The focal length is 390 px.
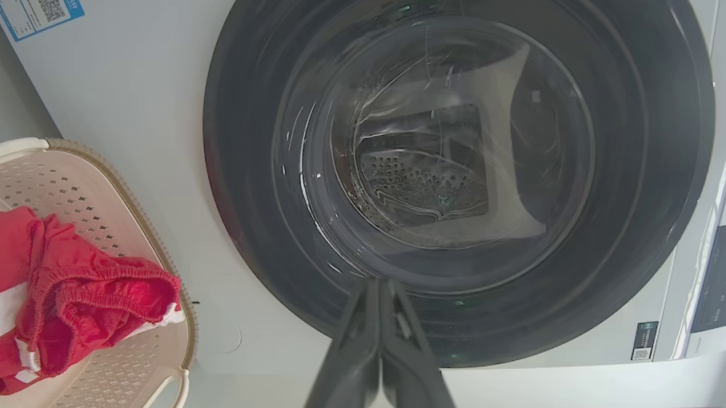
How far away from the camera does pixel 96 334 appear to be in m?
0.335

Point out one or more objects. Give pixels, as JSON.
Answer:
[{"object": "door", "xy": [455, 149]}]

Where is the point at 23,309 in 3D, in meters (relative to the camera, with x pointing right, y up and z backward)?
(-0.271, -0.084, -0.309)

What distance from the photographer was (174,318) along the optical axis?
389 mm

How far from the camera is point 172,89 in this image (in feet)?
1.290

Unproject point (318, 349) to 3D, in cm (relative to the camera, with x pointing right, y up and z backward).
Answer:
(-6.1, -20.2, -53.9)

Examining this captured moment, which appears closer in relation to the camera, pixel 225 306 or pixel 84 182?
pixel 84 182

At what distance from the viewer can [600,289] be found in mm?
374

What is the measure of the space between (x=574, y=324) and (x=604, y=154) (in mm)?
169

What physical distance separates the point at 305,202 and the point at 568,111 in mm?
280

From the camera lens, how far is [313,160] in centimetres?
44.1

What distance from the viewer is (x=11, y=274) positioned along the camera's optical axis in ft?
1.017

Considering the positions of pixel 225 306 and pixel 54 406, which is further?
pixel 225 306

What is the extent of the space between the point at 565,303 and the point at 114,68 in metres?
0.501

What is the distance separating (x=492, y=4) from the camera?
337mm

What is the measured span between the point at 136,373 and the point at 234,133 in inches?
10.69

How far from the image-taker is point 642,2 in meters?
0.289

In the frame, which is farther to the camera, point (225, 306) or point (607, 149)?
point (225, 306)
